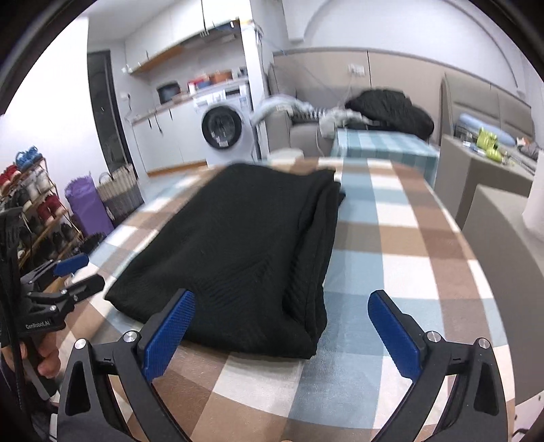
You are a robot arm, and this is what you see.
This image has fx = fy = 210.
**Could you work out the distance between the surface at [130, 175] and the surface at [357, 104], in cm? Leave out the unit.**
233.4

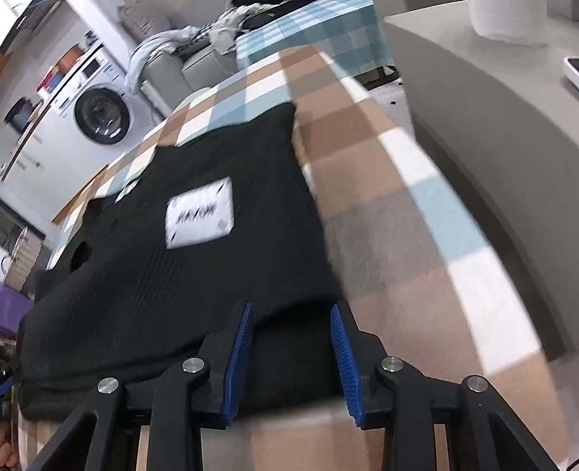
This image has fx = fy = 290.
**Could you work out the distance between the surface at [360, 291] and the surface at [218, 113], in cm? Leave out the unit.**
39.6

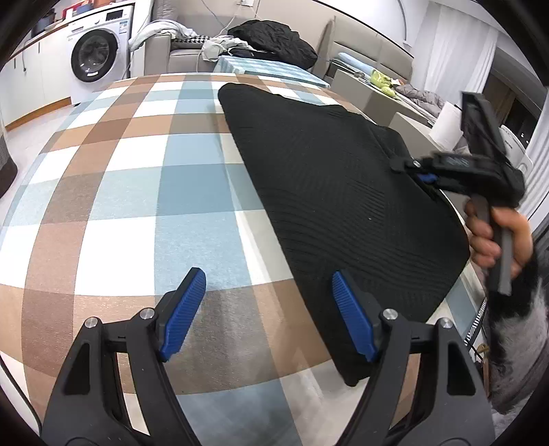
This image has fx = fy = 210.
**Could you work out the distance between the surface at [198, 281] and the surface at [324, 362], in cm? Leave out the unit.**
9.8

